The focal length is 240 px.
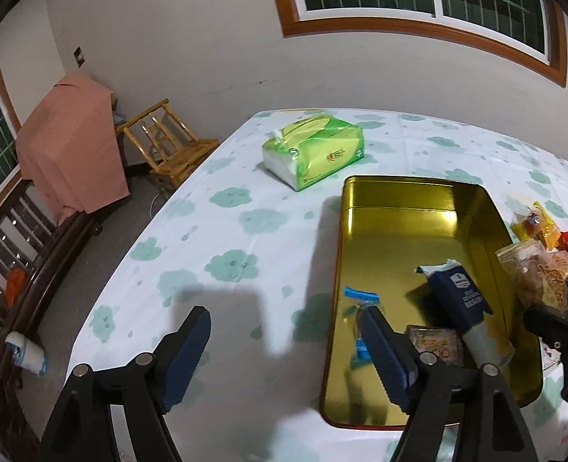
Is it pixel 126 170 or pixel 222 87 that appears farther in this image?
pixel 126 170

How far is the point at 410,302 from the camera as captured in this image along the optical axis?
19.4 centimetres

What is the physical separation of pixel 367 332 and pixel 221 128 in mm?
1576

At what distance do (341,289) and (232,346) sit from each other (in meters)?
0.115

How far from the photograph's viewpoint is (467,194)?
22.2 cm

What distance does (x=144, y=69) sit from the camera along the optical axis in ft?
3.976

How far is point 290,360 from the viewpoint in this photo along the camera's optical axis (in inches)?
7.14

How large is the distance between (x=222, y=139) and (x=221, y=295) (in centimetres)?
145.8

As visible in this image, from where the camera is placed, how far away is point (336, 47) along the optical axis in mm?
884

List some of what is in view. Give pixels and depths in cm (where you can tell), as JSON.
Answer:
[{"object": "tabletop", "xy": [228, 230], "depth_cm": 30.7}, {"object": "wood-framed window", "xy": [423, 2]}, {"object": "plain off-white wall", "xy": [192, 58], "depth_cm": 110.9}, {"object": "small wooden chair", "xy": [165, 144], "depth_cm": 143.8}]

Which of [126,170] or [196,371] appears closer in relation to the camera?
[196,371]

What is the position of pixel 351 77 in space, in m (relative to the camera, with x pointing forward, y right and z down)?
(0.976, 0.325, -0.751)

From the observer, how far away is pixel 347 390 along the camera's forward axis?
15.4 centimetres

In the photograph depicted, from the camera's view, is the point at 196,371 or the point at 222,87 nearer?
the point at 196,371

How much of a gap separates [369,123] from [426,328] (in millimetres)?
435

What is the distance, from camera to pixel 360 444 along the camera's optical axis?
0.394 feet

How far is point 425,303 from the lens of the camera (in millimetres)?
189

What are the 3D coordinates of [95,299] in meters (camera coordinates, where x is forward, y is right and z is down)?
(1.103, -1.162, 0.396)
